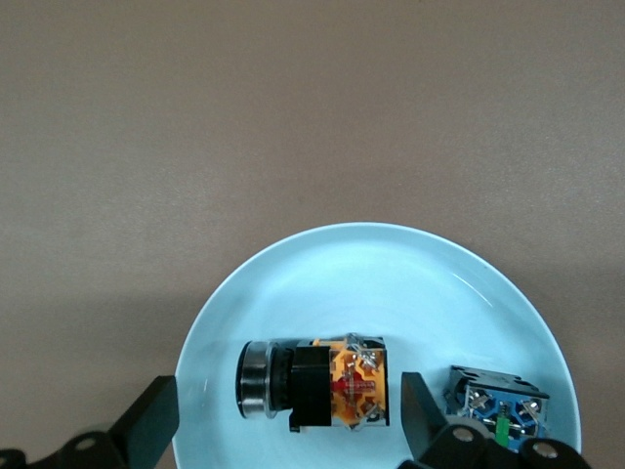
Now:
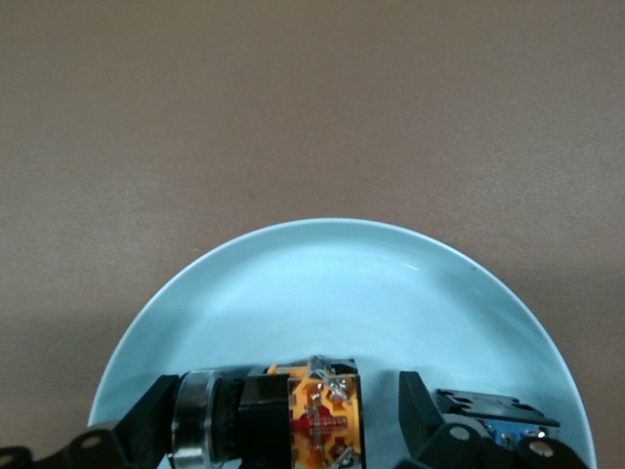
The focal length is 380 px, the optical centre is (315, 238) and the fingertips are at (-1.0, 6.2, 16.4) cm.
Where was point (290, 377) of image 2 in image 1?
[331, 348]
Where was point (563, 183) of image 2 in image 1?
[573, 193]
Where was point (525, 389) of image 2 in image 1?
[526, 369]
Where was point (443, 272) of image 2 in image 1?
[460, 269]
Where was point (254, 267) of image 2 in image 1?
[302, 259]
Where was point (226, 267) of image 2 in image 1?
[279, 259]
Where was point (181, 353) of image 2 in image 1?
[243, 326]
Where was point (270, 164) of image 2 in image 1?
[317, 173]
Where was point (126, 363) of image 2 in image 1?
[202, 332]
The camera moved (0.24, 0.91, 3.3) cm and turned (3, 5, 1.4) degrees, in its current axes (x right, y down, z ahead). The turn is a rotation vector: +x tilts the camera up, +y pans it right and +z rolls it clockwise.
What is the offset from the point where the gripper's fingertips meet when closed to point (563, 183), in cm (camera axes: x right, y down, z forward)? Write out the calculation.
In image 1: (573, 193)
Lens distortion: small
With the camera's turn undone = (573, 193) rotated by (-3, -5, -1.4) degrees = (525, 209)
Shift in x = 525 - 563 = -38 px
Pixels from centre = 525 - 315 = 210 px
Depth = (focal length * move right - pixels from centre * move ahead) / shift = (380 * 0.24 - 210 * 3.3) / (-38) = (91.2 - 693) / (-38) = -601.8 / (-38) = 15.8 cm
Right of the camera: about 10.5 cm
Down from the camera: about -2.3 cm
From the fingertips = (right, down, depth) - fingertips = (10.5, -2.3, 15.8) - (-1.0, 6.2, 16.4) = (11.5, -8.5, -0.6) cm
Would the fingertips close on that exact spot? no
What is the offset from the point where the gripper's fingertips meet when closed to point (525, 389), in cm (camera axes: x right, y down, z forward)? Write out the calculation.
In image 1: (526, 369)
Lens distortion: small
With the camera's turn undone = (526, 369) rotated by (-3, -5, -1.4) degrees = (491, 381)
Shift in x = 491 - 525 = -34 px
Pixels from centre = 491 - 315 = 176 px
Depth = (focal length * move right - pixels from centre * move ahead) / shift = (380 * 0.24 - 176 * 3.3) / (-34) = (91.2 - 580.8) / (-34) = -489.6 / (-34) = 14.4 cm
Right of the camera: about 8.1 cm
Down from the camera: about 5.8 cm
From the fingertips = (right, down, depth) - fingertips = (8.1, 5.8, 14.4) - (-1.0, 6.2, 16.4) = (9.1, -0.4, -2.0) cm
Would the fingertips close on that exact spot? no
